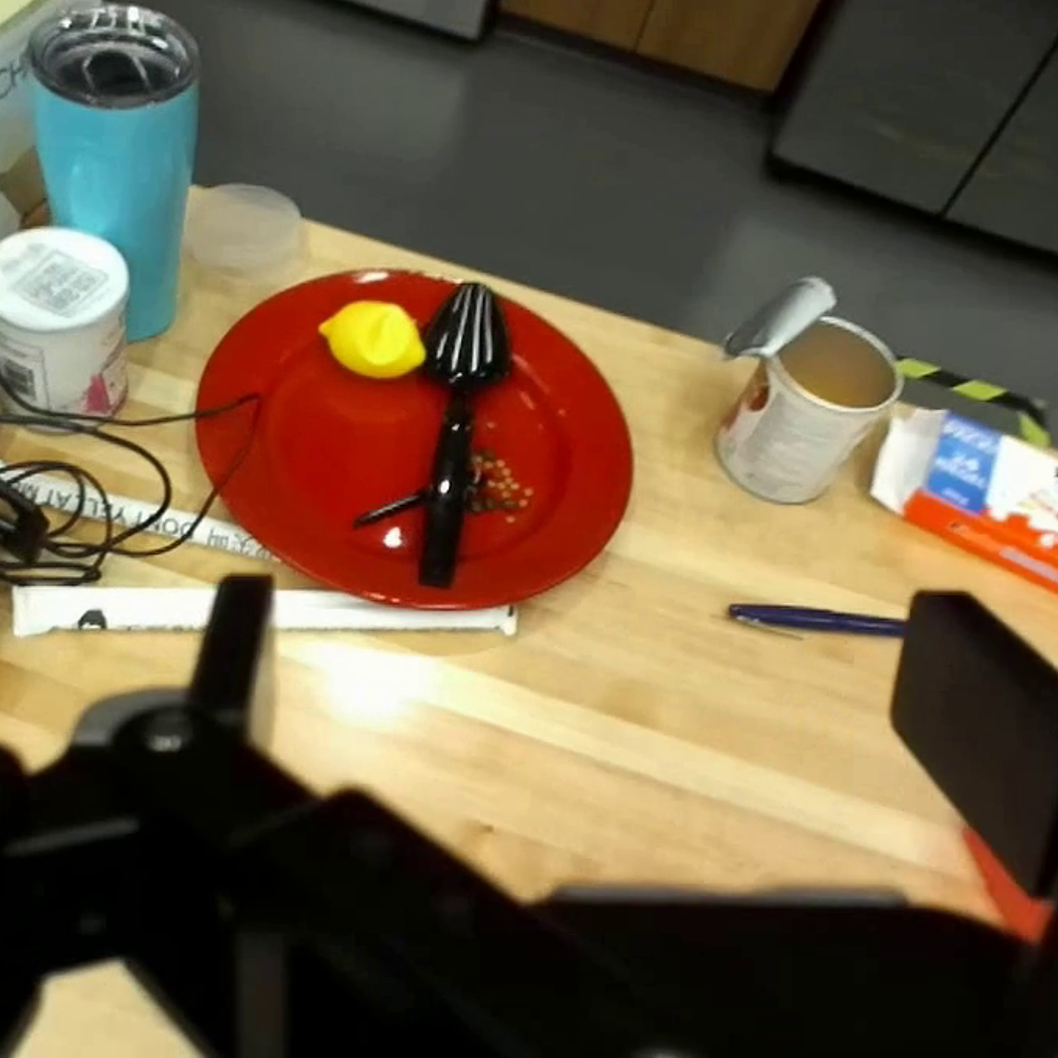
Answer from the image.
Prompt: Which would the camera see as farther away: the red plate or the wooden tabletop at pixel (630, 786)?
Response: the red plate

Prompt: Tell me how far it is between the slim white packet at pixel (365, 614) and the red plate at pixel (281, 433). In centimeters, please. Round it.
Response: 13 centimeters

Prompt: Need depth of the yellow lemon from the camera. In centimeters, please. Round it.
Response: 70 centimeters

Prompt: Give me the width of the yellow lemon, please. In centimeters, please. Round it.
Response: 6 centimeters

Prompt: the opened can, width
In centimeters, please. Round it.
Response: 12 centimeters

